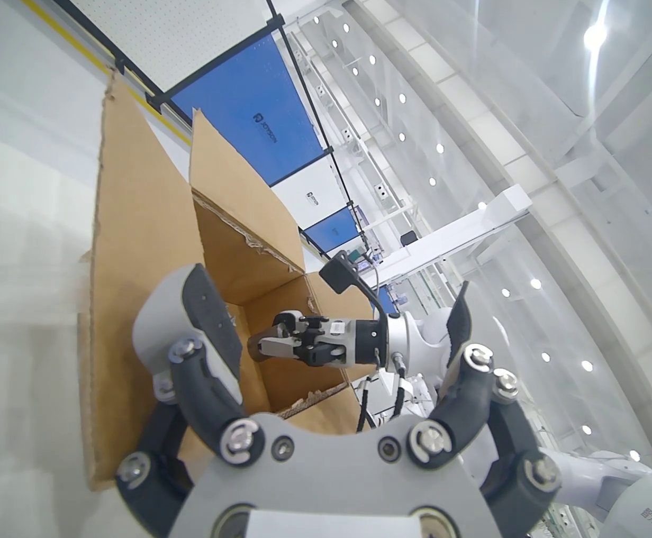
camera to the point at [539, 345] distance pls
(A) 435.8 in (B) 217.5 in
B
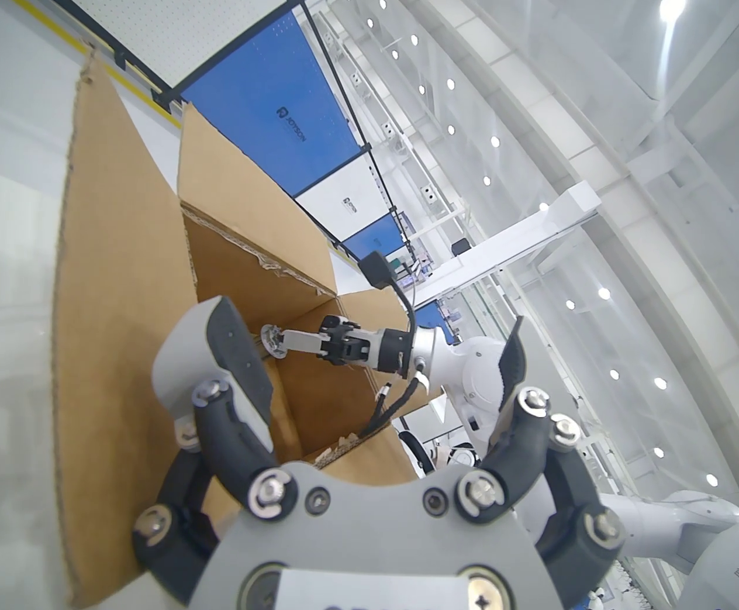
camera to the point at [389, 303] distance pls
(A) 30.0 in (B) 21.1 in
B
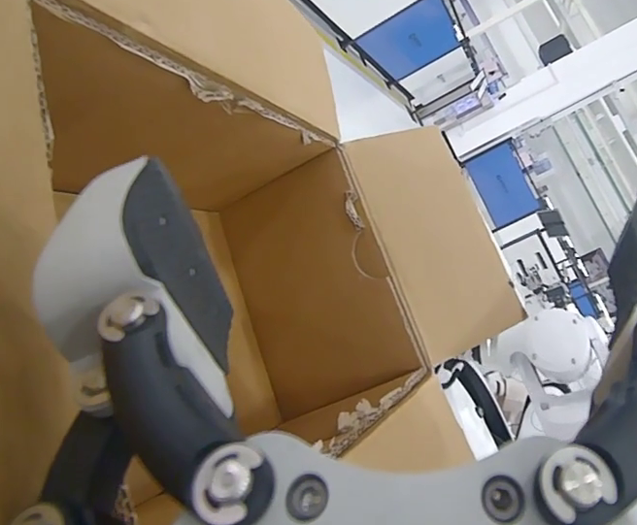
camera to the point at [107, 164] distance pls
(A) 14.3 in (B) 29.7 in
A
